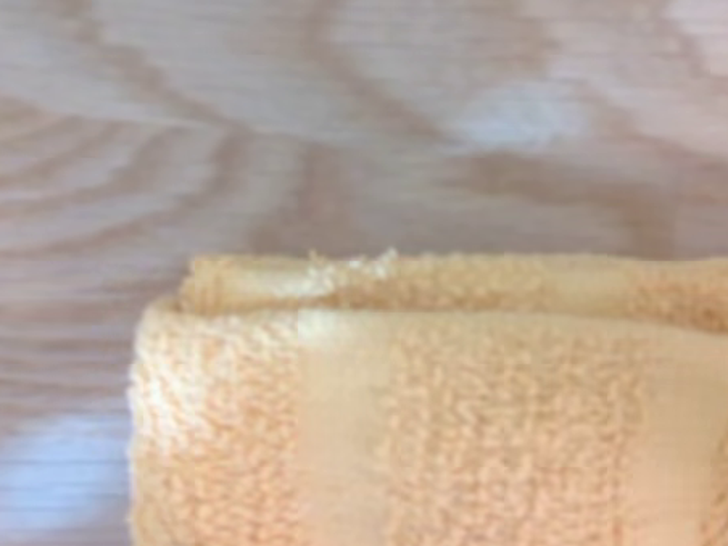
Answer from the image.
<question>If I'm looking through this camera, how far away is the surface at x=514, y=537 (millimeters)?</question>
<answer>Around 132 millimeters.</answer>
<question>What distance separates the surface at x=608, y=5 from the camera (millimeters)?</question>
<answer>Estimated at 162 millimeters.</answer>
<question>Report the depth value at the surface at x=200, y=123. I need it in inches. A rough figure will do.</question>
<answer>About 6 inches from the camera.</answer>
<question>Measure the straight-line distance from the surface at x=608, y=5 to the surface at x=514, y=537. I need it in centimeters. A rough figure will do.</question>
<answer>9 centimeters or so.</answer>
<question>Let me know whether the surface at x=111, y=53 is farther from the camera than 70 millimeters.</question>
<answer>yes</answer>
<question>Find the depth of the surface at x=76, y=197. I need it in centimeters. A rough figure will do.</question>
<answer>Around 16 centimeters.</answer>
